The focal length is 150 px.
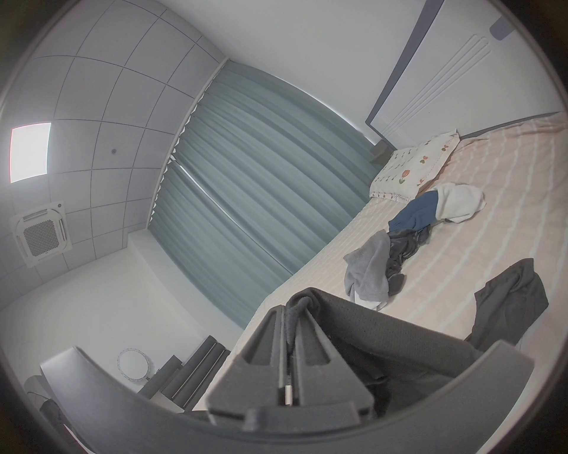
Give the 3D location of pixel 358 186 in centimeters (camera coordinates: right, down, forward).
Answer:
(77.2, -41.0, 144.5)

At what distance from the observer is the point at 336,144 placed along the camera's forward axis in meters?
1.399

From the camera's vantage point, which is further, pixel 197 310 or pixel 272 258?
pixel 197 310

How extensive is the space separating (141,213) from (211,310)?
7.164 ft

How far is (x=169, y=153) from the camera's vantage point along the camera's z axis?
6.274 feet

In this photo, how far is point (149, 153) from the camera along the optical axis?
64.02 inches

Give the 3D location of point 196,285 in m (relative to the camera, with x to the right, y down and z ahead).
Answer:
(-1.589, 1.067, 2.466)

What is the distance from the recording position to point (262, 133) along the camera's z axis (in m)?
1.548

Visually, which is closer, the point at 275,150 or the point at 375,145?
the point at 375,145

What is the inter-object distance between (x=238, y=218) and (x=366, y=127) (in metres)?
1.701

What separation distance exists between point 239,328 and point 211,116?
3.418 m

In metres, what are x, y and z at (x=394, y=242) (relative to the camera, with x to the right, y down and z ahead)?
(0.339, 0.047, 0.404)

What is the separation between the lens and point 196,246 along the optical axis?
87.06 inches

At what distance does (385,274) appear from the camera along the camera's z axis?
0.377 metres

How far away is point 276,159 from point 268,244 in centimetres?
99.3

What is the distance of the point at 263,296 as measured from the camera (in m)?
2.091

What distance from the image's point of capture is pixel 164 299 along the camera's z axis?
85.79 inches

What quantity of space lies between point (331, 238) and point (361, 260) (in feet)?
4.046

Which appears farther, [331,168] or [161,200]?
[161,200]

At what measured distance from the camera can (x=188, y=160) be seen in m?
1.888

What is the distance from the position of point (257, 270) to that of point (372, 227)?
158.6 centimetres

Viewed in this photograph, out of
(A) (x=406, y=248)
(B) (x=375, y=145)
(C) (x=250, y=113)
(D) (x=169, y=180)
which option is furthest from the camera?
(D) (x=169, y=180)

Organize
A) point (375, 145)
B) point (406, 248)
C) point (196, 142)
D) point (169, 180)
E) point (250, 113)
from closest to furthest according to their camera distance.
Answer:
1. point (406, 248)
2. point (375, 145)
3. point (250, 113)
4. point (196, 142)
5. point (169, 180)
